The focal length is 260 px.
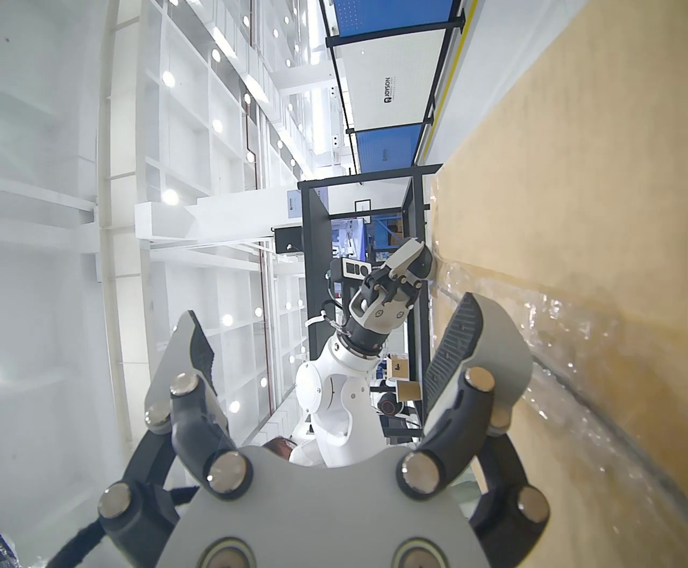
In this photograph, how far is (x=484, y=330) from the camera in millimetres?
79

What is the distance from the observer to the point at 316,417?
0.39 metres

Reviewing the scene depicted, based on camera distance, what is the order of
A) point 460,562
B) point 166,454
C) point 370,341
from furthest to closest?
point 370,341
point 166,454
point 460,562

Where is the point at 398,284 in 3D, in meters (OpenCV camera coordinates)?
(0.074, 0.006, 0.319)

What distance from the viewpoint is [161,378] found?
80 millimetres

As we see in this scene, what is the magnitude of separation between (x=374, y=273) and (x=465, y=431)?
261mm

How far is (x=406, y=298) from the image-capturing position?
1.087ft

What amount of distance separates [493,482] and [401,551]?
0.04m

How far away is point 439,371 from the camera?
3.50 inches

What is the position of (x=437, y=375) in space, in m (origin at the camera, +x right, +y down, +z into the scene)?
(0.035, 0.033, 0.089)

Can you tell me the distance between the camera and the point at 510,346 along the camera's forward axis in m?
0.08

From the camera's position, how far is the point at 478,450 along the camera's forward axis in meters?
0.06

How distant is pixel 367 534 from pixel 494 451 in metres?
0.04

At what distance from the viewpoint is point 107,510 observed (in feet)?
0.17

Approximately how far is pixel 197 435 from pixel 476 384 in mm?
72

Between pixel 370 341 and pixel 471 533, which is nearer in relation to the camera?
pixel 471 533

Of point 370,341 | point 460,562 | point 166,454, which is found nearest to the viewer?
point 460,562

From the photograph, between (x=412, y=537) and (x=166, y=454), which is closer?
(x=412, y=537)

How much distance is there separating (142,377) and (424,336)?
12.577 ft

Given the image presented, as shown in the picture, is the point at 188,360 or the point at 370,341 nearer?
the point at 188,360

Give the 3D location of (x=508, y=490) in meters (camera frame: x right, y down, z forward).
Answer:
(0.042, 0.052, 0.060)

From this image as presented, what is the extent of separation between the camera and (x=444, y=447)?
0.06 metres

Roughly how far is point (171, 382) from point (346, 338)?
0.977 feet
